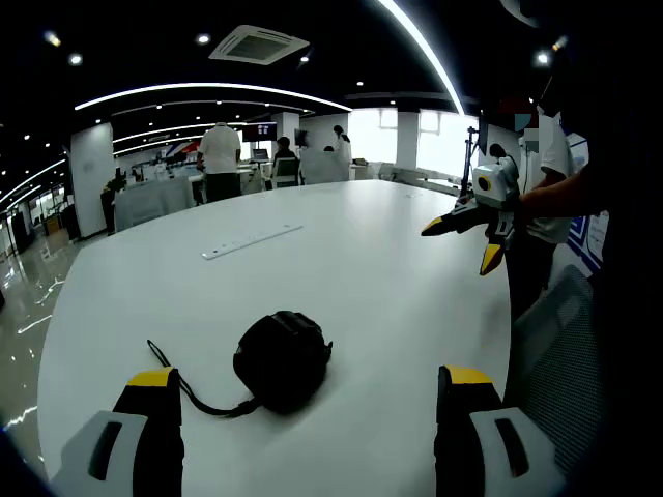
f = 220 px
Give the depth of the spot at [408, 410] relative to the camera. 17.3 cm
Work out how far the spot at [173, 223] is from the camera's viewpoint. 69.0 cm
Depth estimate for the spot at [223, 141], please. 254.2 cm
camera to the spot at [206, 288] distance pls 35.0 cm
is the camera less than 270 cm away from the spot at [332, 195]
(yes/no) Yes
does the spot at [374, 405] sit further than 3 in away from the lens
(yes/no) Yes
